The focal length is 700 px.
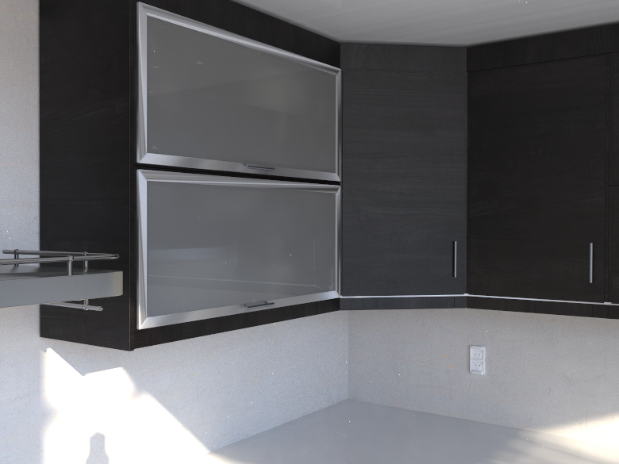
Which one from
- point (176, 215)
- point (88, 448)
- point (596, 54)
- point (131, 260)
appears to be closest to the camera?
point (131, 260)

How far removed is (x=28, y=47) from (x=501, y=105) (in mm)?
1506

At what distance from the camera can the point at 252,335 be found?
2564mm

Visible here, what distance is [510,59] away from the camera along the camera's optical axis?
2376mm

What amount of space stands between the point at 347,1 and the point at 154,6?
575 mm

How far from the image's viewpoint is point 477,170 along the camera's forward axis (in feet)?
8.02

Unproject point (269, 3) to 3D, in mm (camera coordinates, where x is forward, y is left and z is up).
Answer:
(1974, 113, 647)

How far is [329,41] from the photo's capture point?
232 cm

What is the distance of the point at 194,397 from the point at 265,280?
0.55 meters

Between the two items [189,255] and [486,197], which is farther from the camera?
[486,197]

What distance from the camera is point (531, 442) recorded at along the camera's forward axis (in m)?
2.54

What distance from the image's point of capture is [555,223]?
230 centimetres

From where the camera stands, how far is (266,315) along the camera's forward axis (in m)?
2.05

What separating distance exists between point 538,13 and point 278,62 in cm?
78

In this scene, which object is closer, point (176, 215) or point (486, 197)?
point (176, 215)

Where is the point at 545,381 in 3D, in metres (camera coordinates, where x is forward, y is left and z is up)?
(2.66, -0.87, -0.55)

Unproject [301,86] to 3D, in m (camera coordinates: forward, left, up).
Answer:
(2.18, 0.02, 0.45)

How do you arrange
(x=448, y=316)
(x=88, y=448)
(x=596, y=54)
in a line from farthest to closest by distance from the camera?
(x=448, y=316), (x=596, y=54), (x=88, y=448)

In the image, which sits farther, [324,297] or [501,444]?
[501,444]

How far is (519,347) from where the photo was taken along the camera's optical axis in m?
2.71

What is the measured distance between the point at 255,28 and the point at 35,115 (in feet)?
2.16

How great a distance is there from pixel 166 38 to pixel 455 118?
1.14 meters

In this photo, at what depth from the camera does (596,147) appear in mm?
2230
